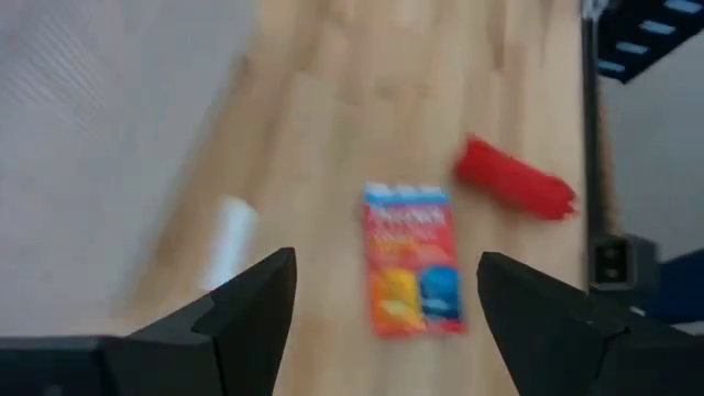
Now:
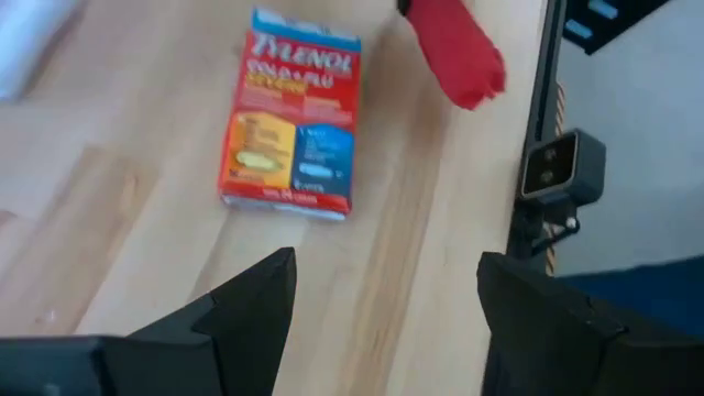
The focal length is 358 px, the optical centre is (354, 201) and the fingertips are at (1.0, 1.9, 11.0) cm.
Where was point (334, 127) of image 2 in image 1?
[441, 266]
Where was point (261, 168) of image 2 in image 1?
[399, 313]
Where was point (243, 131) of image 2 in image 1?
[380, 284]
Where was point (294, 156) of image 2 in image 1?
[418, 297]
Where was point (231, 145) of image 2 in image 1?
[374, 298]
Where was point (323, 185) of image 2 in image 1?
[443, 315]
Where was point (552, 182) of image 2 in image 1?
[617, 278]
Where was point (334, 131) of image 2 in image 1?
[442, 270]
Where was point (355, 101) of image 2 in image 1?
[452, 243]
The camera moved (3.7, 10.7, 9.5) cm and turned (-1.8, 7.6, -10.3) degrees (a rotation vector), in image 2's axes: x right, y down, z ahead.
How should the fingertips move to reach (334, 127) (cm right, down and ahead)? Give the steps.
Same point in image 1: (441, 266)
Lens distortion: small
Without the rotation = (441, 266) rotated by (1.8, -7.6, 10.3) degrees = (380, 263)
Shift in y = 263 - 127 = 136 px
Pixels from centre = 263 - 201 = 62 px
Depth = (focal length * move down - pixels from centre * move ahead) / shift = (358 * 10.7 - 62 * 9.5) / 136 = (3830.6 - 589) / 136 = 3241.6 / 136 = 23.8 cm
Right of the camera = (x - centre x) * depth / focal length = (334 - 354) * 23.8 / 358 = -1.3 cm
Down from the camera = (y - centre y) * depth / focal length = (127 - 201) * 23.8 / 358 = -4.9 cm
Offset = (right, down, depth) - fingertips = (-1.3, -4.9, 23.8) - (1.0, 1.9, 11.0) = (-2.3, -6.8, 12.8) cm
Between the fingers? no
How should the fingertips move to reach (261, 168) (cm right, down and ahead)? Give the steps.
Same point in image 1: (399, 313)
Lens distortion: small
Without the rotation = (399, 313) rotated by (1.8, -7.6, 10.3) degrees = (332, 302)
Shift in y = 302 - 168 = 134 px
Pixels from centre = 302 - 201 = 101 px
Depth = (focal length * move down - pixels from centre * move ahead) / shift = (358 * 10.7 - 101 * 9.5) / 134 = (3830.6 - 959.5) / 134 = 2871.1 / 134 = 21.4 cm
Right of the camera = (x - centre x) * depth / focal length = (261 - 354) * 21.4 / 358 = -5.6 cm
Down from the camera = (y - centre y) * depth / focal length = (168 - 201) * 21.4 / 358 = -2.0 cm
Offset = (right, down, depth) - fingertips = (-5.6, -2.0, 21.4) - (1.0, 1.9, 11.0) = (-6.6, -3.9, 10.4) cm
Between the fingers? no
